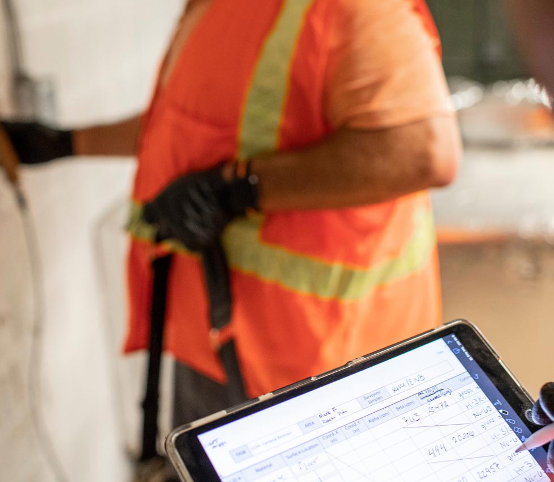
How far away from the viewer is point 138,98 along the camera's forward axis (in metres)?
1.82

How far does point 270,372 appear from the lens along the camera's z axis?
1.01 metres

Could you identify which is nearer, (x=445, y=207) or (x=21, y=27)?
(x=21, y=27)

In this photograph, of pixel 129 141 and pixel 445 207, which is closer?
pixel 129 141

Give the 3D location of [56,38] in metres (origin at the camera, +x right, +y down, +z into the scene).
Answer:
(-0.46, -0.42, 1.28)

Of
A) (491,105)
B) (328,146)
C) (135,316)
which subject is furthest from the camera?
(491,105)

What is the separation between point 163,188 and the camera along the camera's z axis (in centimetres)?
102

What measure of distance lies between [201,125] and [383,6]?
1.03 ft

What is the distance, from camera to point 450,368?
1.69 ft

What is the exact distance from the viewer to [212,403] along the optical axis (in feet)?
3.71

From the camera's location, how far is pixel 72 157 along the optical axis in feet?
3.90

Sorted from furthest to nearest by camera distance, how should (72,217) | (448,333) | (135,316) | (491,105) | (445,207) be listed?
(491,105) > (445,207) > (72,217) > (135,316) > (448,333)

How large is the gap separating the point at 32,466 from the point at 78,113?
0.76m

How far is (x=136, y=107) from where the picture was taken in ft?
5.96

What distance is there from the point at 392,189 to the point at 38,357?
804 mm

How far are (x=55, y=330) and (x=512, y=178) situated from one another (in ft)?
4.35

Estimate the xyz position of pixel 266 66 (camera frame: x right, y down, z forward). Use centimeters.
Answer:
(-1, -25, 87)

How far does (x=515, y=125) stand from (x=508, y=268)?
0.64m

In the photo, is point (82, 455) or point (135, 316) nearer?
point (135, 316)

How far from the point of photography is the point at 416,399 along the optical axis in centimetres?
50

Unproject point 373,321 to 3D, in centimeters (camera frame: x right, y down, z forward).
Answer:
(15, 12, 97)

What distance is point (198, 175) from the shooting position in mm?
932

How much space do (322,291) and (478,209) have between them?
0.93 m
